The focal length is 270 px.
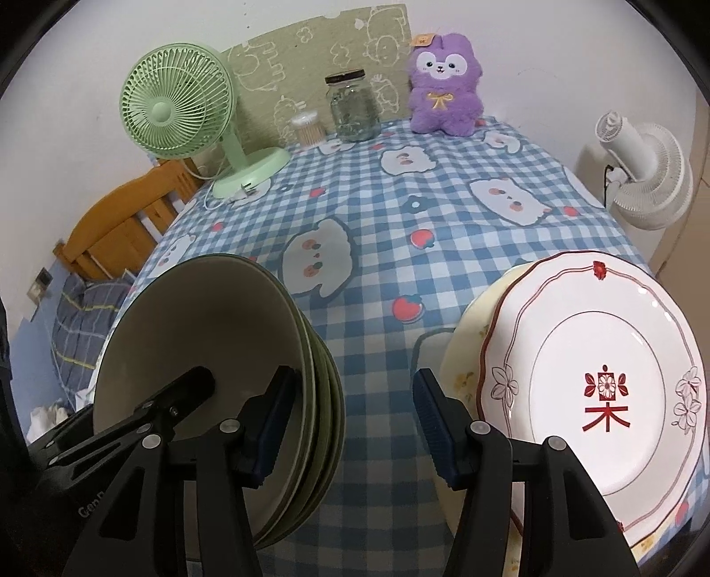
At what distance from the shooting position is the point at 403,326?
194 millimetres

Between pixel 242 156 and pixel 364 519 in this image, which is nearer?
pixel 364 519

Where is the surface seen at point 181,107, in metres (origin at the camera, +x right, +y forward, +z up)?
(-0.245, 0.255, 0.283)

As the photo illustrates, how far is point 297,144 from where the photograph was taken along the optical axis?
0.515m

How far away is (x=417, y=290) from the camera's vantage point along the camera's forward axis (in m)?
0.210

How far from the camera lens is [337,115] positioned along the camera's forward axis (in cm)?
39.9

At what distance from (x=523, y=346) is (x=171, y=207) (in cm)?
83.3

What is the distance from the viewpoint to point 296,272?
25.6 cm

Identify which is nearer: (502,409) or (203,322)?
(502,409)

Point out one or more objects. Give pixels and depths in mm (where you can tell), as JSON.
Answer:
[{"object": "cream floral plate", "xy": [462, 355], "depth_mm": 127}, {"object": "white fan", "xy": [644, 169]}]

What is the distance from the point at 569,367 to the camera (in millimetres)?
116

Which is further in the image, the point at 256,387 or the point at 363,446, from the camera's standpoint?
the point at 363,446

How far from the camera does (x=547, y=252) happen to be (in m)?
0.199

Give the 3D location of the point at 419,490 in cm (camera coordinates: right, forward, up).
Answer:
(3.8, 12.6, -10.5)

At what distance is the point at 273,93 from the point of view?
16.69 inches

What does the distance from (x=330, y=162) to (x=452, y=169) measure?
7.92 inches

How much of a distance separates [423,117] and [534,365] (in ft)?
1.462

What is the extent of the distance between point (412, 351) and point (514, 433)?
0.095 metres
